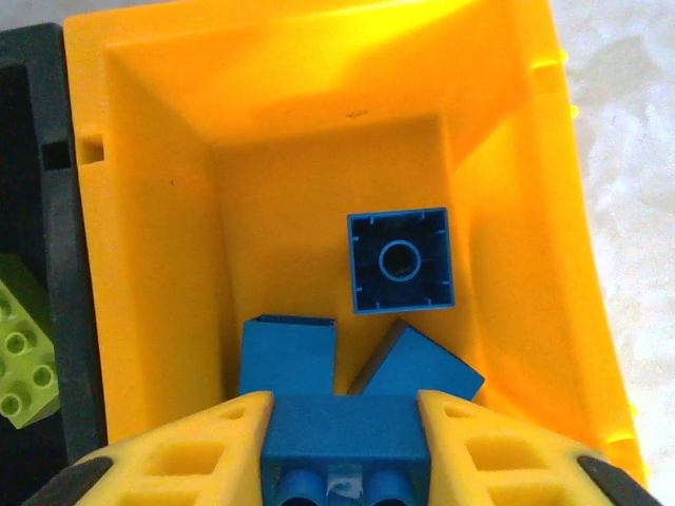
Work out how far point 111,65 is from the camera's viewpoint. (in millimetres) about 104 mm
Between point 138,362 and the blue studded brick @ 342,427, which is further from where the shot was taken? point 138,362
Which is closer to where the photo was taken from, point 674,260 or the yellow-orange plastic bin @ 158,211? the yellow-orange plastic bin @ 158,211
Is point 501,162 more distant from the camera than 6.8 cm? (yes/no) yes
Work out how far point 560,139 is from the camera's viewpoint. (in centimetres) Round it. about 10 cm
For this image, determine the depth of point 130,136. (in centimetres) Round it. about 11 cm
